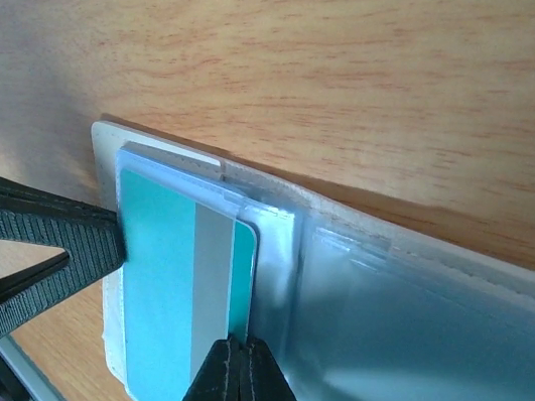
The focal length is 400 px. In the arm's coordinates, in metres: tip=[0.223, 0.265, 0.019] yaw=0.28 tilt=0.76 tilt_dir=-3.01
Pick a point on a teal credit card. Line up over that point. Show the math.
Teal credit card: at (189, 265)
Going straight down, the gripper lands at: (267, 340)
Error right in the image ≈ -0.016 m
Error up in the image ≈ 0.020 m
Image right, in the arm's axes = (cos(yaw), sin(yaw)) = (cos(0.28), sin(0.28)) = (0.961, 0.276)
Image up, in the arm's axes = (-sin(yaw), cos(yaw)) = (-0.276, 0.961)
Move = error right · image right + error up · image up = -0.016 · (0.961, 0.276) + 0.020 · (-0.276, 0.961) = (-0.021, 0.015) m
Goal = tip + move = (0.223, 0.265) + (-0.021, 0.015) = (0.202, 0.280) m
Distance to move = √((-0.021)² + 0.015²) = 0.026 m
Lined up before moving (within 0.02 m)? 0.026 ≥ 0.02, so no
